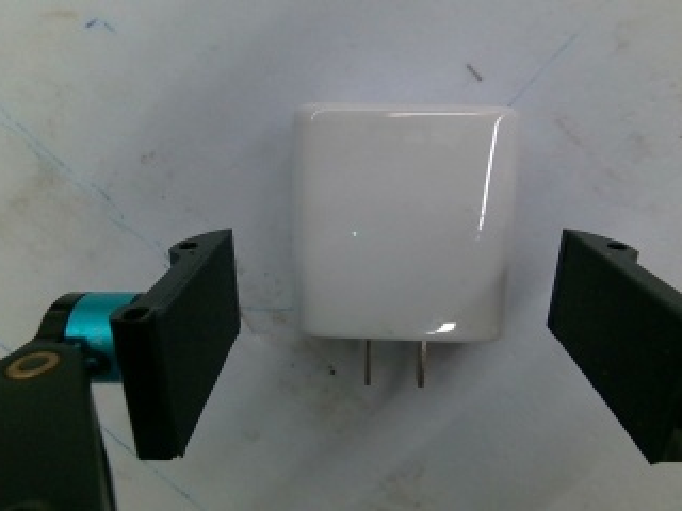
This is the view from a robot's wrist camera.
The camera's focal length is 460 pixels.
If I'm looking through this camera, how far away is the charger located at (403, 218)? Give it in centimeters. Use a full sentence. Measured from the camera, the charger located at (403, 218) is 9.6cm away.
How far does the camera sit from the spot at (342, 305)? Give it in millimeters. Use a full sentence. The estimated depth of the spot at (342, 305) from the camera is 100mm.
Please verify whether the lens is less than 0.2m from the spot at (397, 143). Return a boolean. true
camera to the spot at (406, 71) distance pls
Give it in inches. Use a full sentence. The spot at (406, 71) sits 4.5in from the camera.
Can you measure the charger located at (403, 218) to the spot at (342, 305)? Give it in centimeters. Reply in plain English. Straight-line distance, the charger located at (403, 218) to the spot at (342, 305): 2.3cm.
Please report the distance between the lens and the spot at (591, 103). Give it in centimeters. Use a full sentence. The spot at (591, 103) lies at roughly 11.3cm from the camera.
